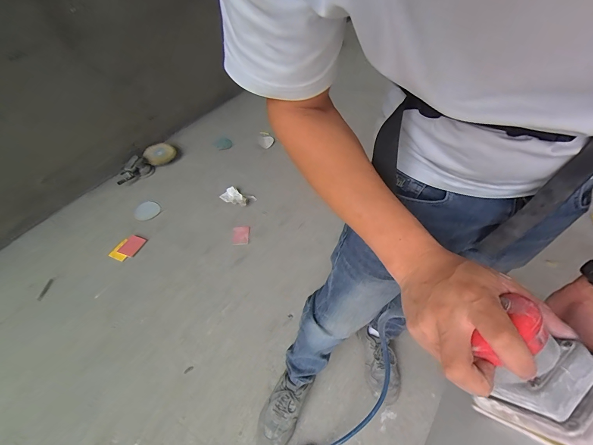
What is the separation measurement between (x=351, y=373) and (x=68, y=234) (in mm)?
1236

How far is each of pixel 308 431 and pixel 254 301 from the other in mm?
454

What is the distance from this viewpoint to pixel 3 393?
2.812ft

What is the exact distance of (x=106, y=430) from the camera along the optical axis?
860 millimetres

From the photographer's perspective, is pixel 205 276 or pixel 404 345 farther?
pixel 205 276

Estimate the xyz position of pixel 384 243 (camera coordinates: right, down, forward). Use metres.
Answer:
(0.096, 0.023, 0.325)

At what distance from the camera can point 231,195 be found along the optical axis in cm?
149.2

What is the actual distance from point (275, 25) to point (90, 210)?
1400 millimetres

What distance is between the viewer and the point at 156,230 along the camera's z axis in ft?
4.342

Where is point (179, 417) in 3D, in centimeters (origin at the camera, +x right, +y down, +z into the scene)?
(-34.8, 57.8, 88.9)

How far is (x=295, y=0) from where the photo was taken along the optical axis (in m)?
0.218

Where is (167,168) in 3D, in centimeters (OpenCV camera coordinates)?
(-68.7, -28.5, 159.5)

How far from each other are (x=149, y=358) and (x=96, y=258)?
500 millimetres

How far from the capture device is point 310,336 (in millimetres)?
734

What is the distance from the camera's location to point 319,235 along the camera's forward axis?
1326mm

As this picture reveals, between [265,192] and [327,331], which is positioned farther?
[265,192]

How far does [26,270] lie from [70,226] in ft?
0.729

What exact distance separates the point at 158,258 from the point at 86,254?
0.907 ft

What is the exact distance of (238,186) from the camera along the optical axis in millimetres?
1542

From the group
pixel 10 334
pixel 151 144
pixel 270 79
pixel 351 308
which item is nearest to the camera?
pixel 270 79

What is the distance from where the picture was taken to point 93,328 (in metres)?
1.023

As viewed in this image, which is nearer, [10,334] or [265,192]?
[10,334]

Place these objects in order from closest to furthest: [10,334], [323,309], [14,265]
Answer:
[323,309]
[10,334]
[14,265]
